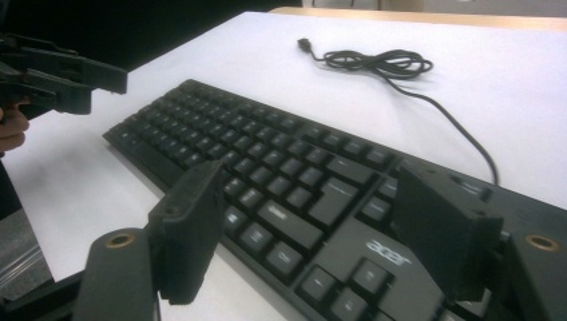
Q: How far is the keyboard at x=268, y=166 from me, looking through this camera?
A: 224 millimetres
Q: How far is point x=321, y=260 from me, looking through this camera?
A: 160 millimetres
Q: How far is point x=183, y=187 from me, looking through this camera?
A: 81 millimetres
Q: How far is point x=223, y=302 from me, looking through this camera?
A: 172 millimetres
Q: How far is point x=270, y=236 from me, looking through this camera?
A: 176 millimetres
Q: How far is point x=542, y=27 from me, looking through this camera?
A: 335 millimetres
